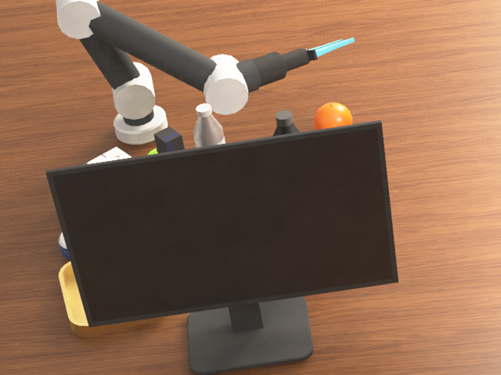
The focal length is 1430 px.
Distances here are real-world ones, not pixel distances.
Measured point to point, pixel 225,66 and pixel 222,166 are 2ft apart.
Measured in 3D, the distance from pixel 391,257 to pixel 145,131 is 3ft.
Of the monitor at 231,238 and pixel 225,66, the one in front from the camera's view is the monitor at 231,238.
